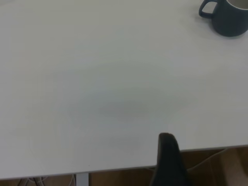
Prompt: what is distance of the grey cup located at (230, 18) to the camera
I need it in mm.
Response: approximately 518 mm

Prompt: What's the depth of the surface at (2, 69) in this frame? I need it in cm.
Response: approximately 54.1 cm

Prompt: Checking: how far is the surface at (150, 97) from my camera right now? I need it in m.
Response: approximately 0.507 m

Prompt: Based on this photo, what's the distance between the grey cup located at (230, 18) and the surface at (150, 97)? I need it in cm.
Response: approximately 24.5 cm

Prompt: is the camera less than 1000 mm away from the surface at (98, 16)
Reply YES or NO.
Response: YES

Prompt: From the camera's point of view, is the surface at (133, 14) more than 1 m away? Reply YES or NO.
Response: NO

